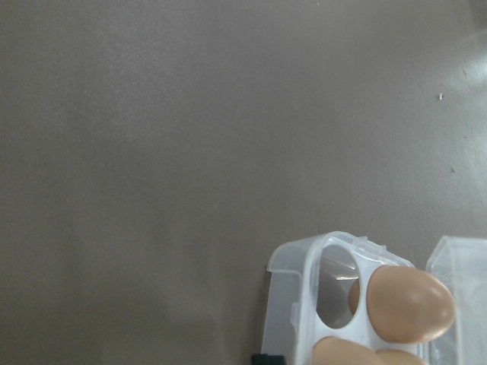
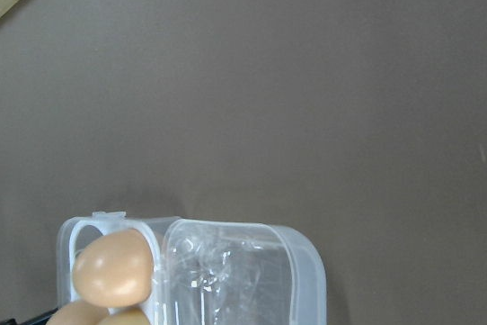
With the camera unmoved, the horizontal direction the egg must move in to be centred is right.
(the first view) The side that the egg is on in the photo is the right.
